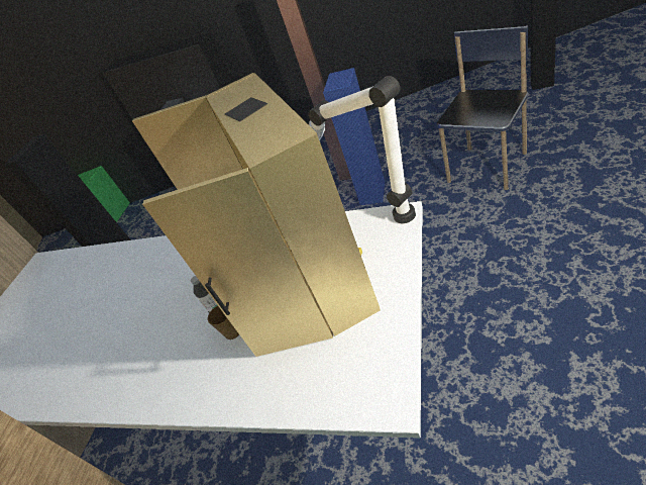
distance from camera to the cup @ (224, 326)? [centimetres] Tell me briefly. Depth: 142 cm.
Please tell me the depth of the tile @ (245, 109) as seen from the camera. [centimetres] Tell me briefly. I'd say 117 cm.
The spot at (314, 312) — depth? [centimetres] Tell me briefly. The spot at (314, 312) sits about 127 cm away.
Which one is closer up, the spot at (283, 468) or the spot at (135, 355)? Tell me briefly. Closer: the spot at (135, 355)
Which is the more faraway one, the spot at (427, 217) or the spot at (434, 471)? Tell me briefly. The spot at (427, 217) is further away.
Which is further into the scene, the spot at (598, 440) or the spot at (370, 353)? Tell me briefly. Looks like the spot at (598, 440).
